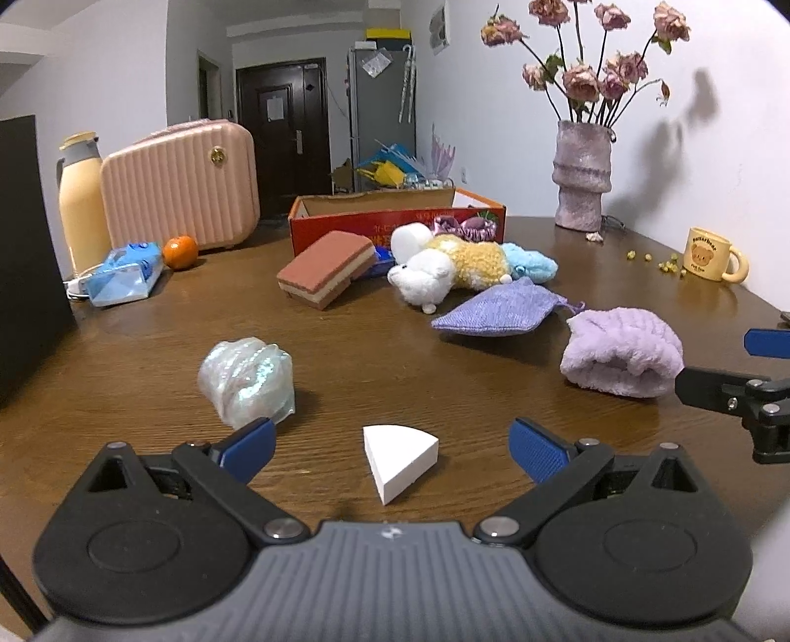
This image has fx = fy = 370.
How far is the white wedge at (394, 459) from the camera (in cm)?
20.3
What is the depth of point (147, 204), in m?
0.542
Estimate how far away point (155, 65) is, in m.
1.800
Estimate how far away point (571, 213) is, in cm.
70.9
